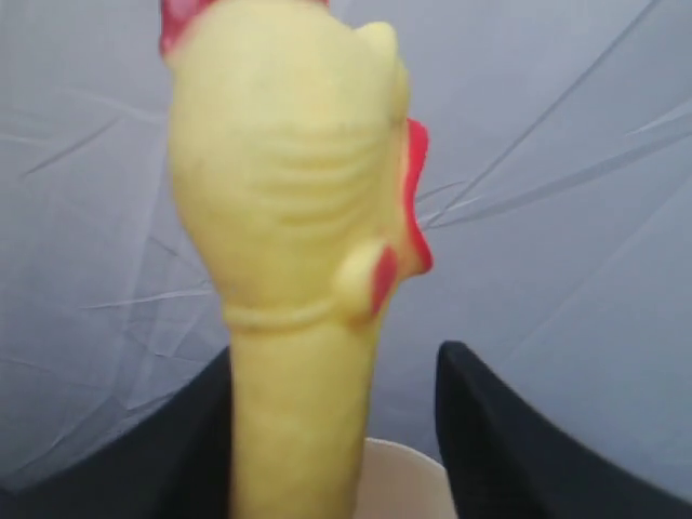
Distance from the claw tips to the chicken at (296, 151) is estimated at 0.06 m.
